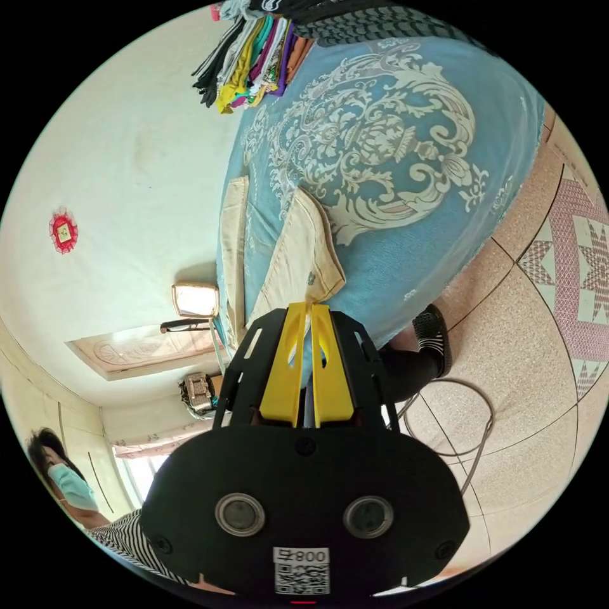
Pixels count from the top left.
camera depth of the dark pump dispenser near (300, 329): not visible
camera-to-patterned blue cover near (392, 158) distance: 12.7cm
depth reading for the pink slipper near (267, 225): no pink slipper in this image
